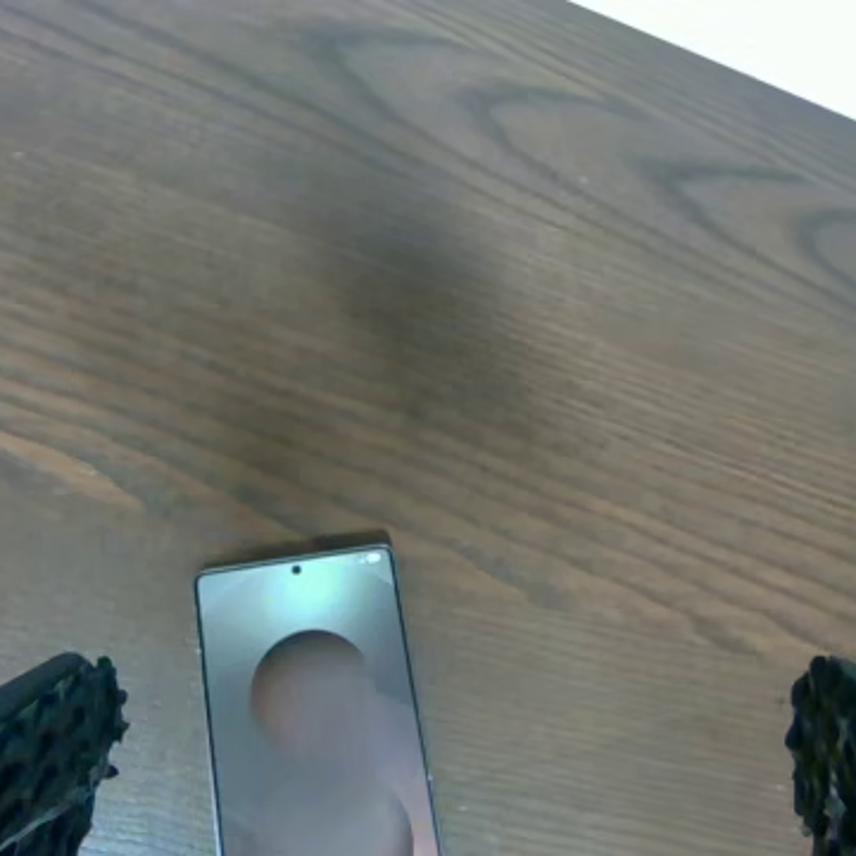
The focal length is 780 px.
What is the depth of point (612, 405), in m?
0.373
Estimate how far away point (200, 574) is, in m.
0.289
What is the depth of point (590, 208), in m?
0.409
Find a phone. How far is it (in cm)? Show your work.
Location: (317, 745)
Edge pixels: (210, 725), (415, 697)
Size in pixels = sqrt((415 - 210)^2 + (725 - 697)^2) = 207 px
Physical size ≈ 7.5 cm
Distance from the camera = focal length * physical size / size in pixels = 780 * 7.5 / 207 = 28.3 cm
